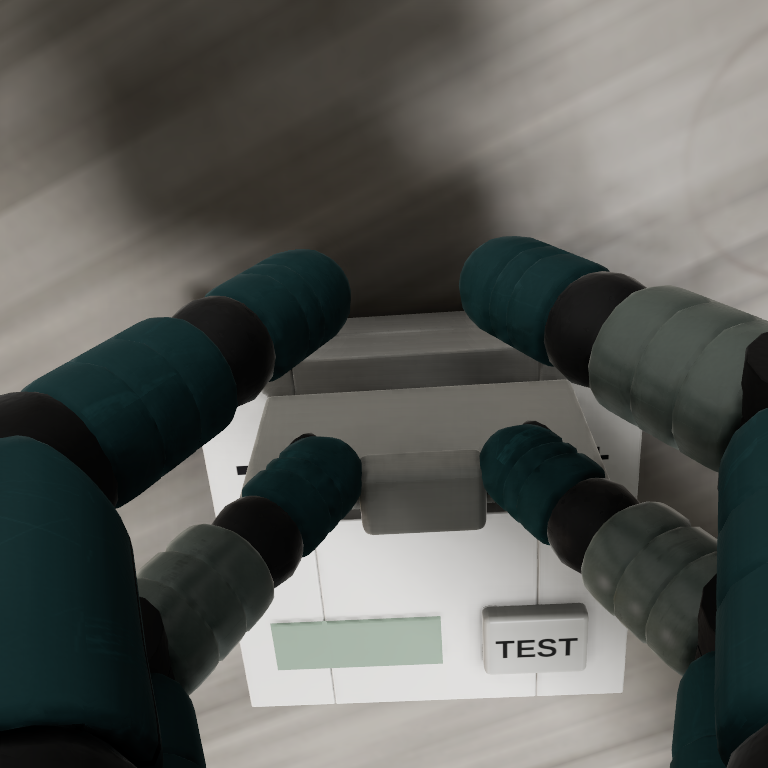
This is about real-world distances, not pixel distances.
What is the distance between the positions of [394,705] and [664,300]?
22.7 centimetres

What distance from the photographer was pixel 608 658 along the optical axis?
0.217 metres

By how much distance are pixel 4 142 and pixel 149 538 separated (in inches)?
5.07

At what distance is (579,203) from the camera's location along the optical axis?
0.199 m

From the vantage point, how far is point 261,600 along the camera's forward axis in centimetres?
11.2

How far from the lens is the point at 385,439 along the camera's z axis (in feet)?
0.533

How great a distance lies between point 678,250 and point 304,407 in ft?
0.372

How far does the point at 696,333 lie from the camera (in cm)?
8.2

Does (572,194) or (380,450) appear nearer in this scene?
(380,450)

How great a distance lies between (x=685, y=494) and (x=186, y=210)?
0.577 ft

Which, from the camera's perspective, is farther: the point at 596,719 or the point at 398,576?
the point at 596,719

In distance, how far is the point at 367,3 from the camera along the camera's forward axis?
7.11 inches

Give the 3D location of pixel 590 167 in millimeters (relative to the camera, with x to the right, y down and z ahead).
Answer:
(55, -58, 195)

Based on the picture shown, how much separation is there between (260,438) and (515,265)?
0.083m

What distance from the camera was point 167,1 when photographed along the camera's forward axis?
18.1 centimetres

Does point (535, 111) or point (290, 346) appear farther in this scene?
point (535, 111)

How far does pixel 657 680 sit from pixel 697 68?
0.205 meters

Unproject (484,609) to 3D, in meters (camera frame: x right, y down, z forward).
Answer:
(0.029, 0.065, 0.210)

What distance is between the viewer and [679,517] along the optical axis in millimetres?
111

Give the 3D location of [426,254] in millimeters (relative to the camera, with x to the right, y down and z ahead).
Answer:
(12, -36, 205)

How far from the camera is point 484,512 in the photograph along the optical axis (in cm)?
13.8

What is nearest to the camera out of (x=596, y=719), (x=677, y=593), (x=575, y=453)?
(x=677, y=593)

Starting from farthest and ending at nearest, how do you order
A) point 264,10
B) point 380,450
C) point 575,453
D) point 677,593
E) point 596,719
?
point 596,719 > point 264,10 > point 380,450 > point 575,453 > point 677,593
